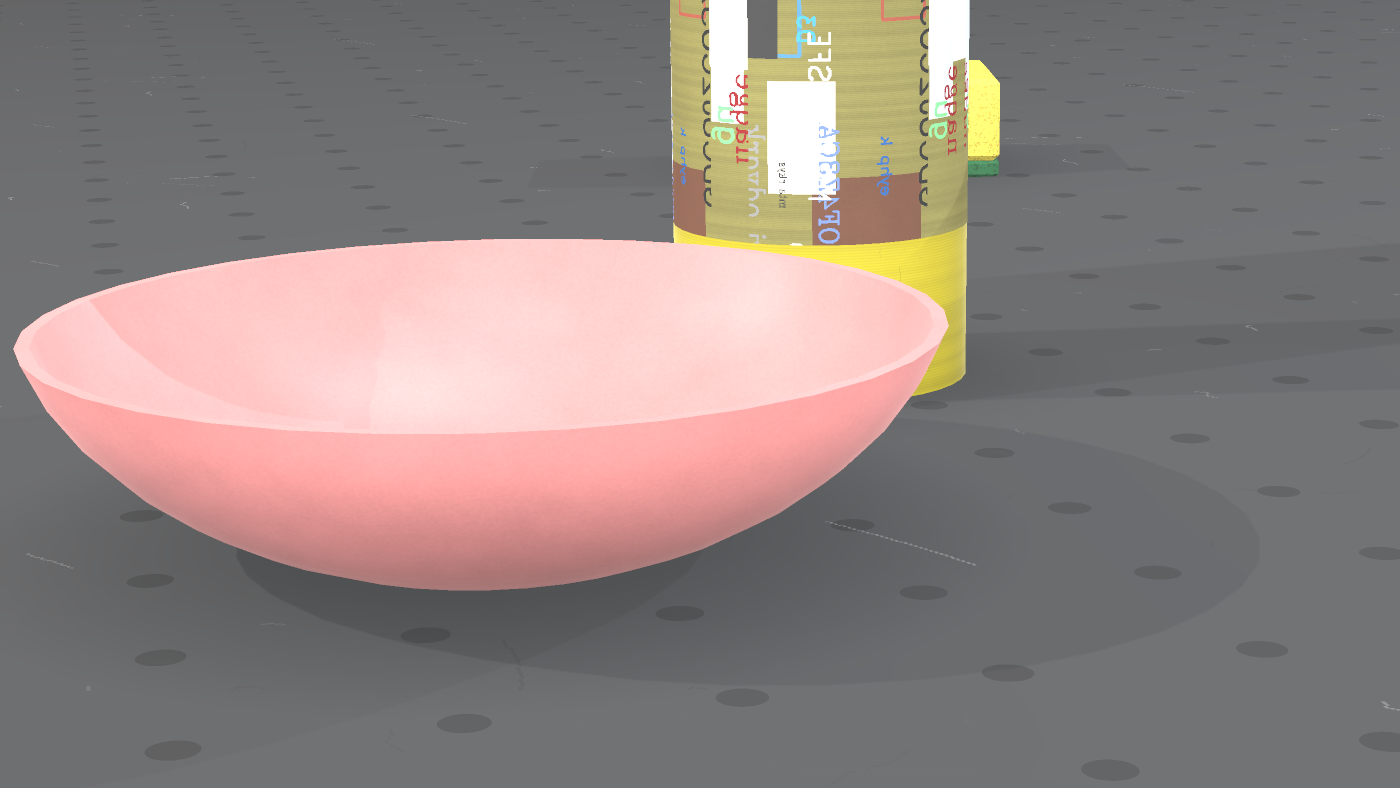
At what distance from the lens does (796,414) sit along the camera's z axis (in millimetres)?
495

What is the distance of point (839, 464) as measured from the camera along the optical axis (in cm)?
52.8

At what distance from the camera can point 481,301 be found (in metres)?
0.647

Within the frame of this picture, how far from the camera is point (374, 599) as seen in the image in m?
0.527

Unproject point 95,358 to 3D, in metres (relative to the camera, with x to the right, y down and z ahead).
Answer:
(-0.129, -0.008, 0.580)

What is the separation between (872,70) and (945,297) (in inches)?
2.52

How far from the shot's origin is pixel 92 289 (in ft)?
2.733

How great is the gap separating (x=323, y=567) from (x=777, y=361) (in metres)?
0.139

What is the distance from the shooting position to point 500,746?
448mm

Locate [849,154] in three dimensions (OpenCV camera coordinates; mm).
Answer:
(36, -58, 663)

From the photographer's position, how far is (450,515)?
0.484 meters

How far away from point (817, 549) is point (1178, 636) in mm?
86

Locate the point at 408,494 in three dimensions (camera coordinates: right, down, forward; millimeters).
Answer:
(-51, 18, 480)

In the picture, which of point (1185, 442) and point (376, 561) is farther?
point (1185, 442)

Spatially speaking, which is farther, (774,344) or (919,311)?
(774,344)

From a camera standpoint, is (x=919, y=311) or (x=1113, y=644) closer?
(x=1113, y=644)

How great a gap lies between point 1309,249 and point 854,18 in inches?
10.71

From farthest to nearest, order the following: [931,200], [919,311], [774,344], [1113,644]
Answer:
[931,200] → [774,344] → [919,311] → [1113,644]

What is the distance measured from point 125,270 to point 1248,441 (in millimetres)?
388

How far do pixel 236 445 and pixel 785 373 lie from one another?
16.5 cm

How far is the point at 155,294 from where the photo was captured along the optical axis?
608mm

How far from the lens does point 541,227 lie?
3.051 ft

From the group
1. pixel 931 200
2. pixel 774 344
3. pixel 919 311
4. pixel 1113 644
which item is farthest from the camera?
pixel 931 200
